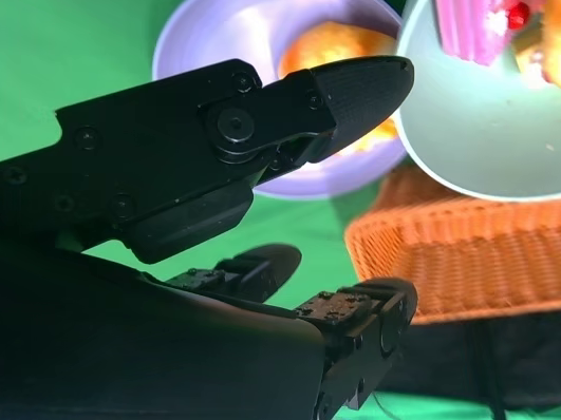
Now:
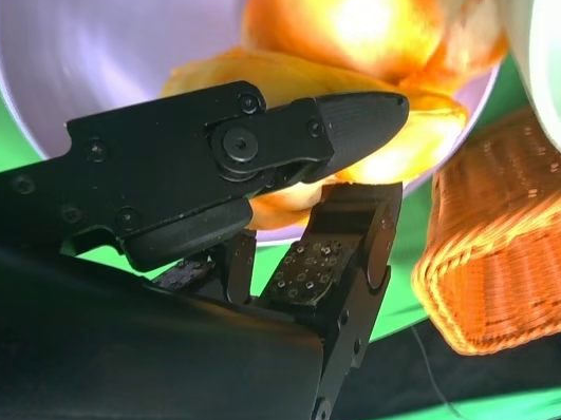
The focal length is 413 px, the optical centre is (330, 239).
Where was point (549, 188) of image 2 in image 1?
[433, 197]
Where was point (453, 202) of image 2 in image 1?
[383, 195]
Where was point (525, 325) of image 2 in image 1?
[425, 308]
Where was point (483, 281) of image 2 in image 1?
[407, 271]
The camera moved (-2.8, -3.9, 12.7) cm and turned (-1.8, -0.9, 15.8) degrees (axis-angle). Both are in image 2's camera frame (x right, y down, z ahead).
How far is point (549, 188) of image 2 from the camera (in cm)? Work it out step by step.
Match in image 1: (433, 197)
Lens distortion: small
With the camera's turn undone = (433, 197) rotated by (1.8, 0.9, -15.8) degrees = (423, 156)
Disparity in x = 423 − 549 = -126 px
Pixels from centre = 423 − 330 = 93 px
Depth = (focal length × move right − pixels from centre × move ahead) / disparity = (413 × (-2.8) − 93 × 12.7) / (-126) = (-1156.4 − 1181.1) / (-126) = -2337.5 / (-126) = 18.6 cm
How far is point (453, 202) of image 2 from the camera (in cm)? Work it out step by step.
Match in image 1: (383, 195)
Lens distortion: small
With the camera's turn undone = (383, 195) rotated by (1.8, 0.9, -15.8) degrees = (374, 168)
Disparity in x = 374 − 453 = -79 px
Pixels from centre = 374 − 330 = 44 px
Depth = (focal length × move right − pixels from centre × move ahead) / disparity = (413 × (-2.8) − 44 × 12.7) / (-79) = (-1156.4 − 558.8) / (-79) = -1715.2 / (-79) = 21.7 cm
